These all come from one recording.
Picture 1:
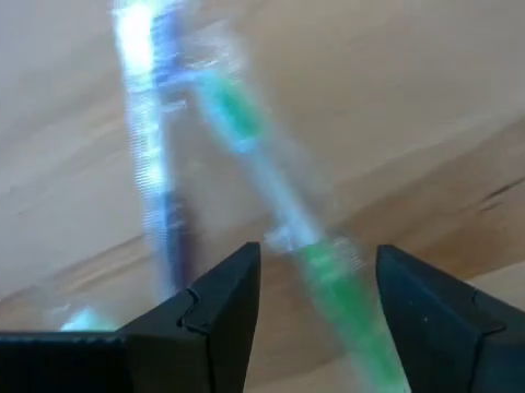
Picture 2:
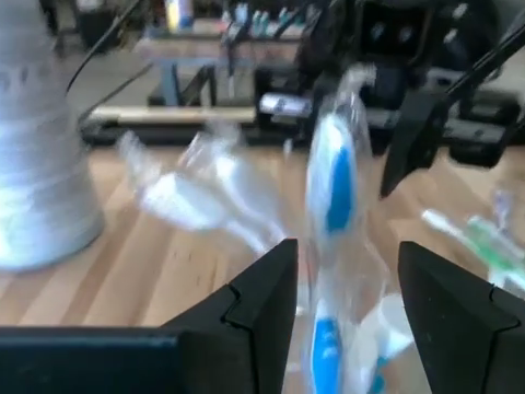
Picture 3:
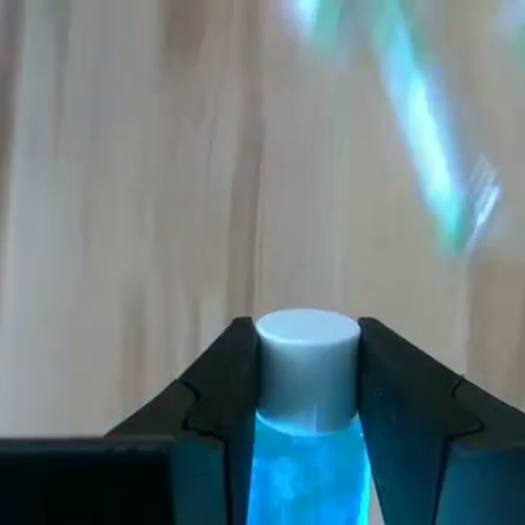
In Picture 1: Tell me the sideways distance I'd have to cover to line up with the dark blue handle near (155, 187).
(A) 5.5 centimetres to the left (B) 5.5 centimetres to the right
(A)
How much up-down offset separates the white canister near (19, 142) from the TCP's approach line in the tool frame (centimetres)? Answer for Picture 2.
0.7 centimetres up
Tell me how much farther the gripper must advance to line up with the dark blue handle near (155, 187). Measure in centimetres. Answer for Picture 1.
2.2 centimetres
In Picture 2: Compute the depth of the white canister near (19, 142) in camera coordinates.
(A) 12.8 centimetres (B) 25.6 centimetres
(B)
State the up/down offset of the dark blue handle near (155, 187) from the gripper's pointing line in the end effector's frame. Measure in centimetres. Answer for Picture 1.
1.7 centimetres up
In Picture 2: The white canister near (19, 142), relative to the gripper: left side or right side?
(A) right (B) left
(B)
